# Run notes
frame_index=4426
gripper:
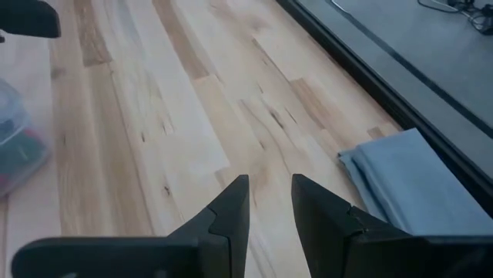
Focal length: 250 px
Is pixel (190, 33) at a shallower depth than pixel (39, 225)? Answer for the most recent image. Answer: no
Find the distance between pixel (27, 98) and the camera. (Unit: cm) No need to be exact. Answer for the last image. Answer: roughly 32 cm
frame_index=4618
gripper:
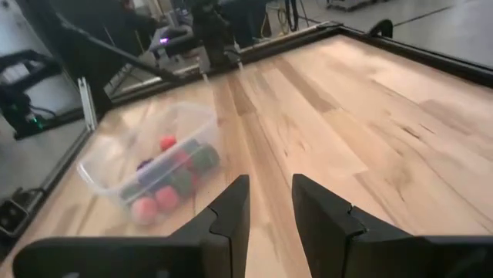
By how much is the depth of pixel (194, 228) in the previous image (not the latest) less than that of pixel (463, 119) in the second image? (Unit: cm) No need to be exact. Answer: 26 cm
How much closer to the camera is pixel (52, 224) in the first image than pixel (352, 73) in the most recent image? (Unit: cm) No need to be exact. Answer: 27 cm
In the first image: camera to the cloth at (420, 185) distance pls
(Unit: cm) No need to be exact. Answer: roughly 26 cm
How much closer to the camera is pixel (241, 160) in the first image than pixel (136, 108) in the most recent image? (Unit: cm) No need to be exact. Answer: 39 cm
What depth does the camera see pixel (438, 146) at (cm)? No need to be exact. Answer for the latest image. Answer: roughly 30 cm
